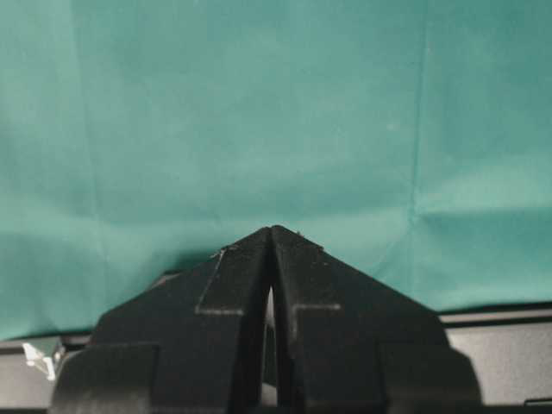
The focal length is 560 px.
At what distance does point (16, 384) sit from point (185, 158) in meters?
0.278

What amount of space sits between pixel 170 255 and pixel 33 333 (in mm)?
149

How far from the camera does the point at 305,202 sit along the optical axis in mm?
462

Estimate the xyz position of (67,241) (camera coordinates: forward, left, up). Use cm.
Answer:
(47.1, 17.3, -2.2)

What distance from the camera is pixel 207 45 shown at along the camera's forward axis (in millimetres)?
411

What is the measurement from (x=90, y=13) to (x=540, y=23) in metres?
0.331

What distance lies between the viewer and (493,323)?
1.730 ft

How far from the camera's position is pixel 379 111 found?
17.15 inches

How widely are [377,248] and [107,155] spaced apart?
9.32 inches

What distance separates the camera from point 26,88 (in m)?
0.421

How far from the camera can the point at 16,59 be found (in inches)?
16.27

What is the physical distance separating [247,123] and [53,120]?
148 mm

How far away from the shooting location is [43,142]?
0.437 meters

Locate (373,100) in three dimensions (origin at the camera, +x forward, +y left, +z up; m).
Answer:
(0.432, -0.077, 0.088)

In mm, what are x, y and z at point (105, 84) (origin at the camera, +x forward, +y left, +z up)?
(421, 126, 98)

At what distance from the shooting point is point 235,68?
418 millimetres

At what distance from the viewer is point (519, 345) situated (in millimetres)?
537

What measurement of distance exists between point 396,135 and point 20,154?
0.976 ft
